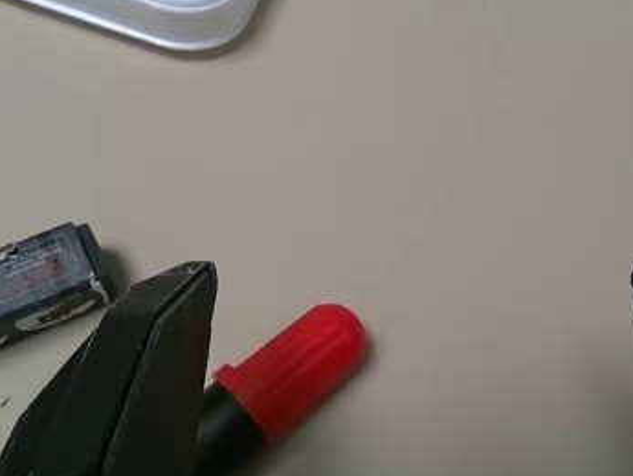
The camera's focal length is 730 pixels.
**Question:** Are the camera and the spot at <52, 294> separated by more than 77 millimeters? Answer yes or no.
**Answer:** Yes

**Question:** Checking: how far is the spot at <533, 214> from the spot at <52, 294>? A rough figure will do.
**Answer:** Roughly 12 centimeters

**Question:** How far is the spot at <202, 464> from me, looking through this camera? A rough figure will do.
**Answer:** Roughly 15 centimeters

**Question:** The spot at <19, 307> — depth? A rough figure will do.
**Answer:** Roughly 16 centimeters

